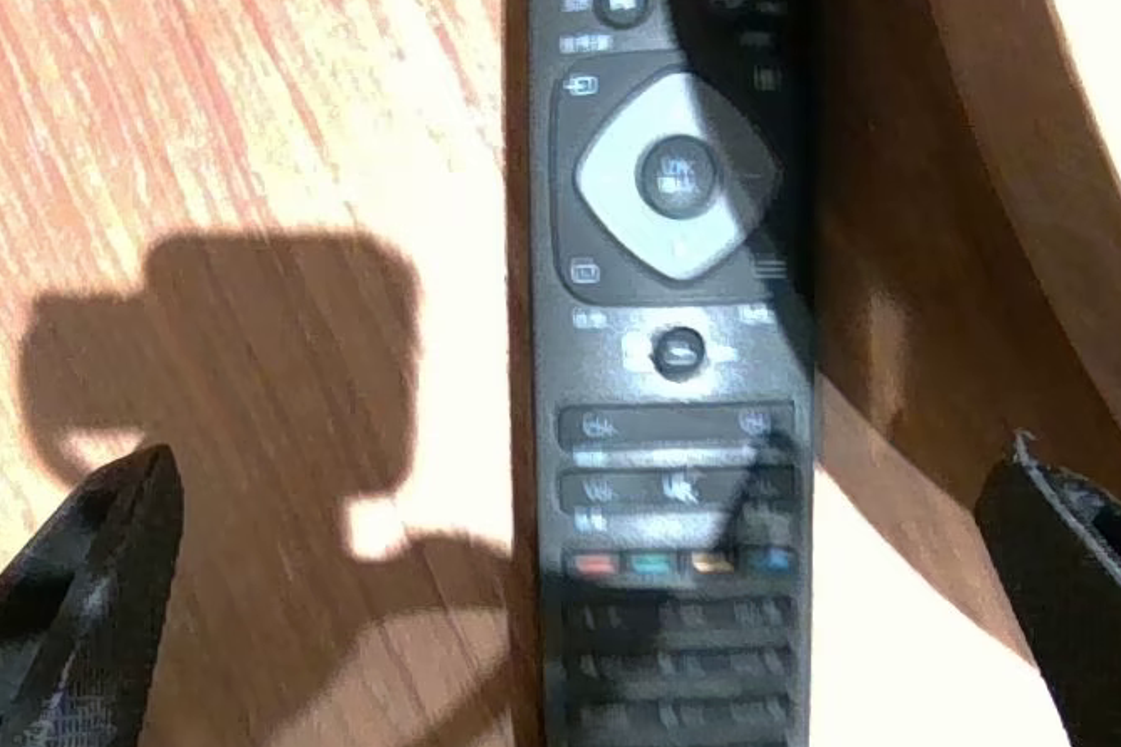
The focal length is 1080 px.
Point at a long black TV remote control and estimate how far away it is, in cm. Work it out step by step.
Pixel: (671, 245)
Edge pixels: (534, 400), (812, 396)
Size in pixels = √((812 - 534)² + (400 - 396)²) = 278 px
Actual size ≈ 4.9 cm
Distance from the camera = focal length · actual size / size in pixels = 1080 · 4.9 / 278 = 19.0 cm
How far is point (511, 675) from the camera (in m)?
0.21
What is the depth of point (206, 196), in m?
0.20
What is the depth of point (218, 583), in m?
0.21
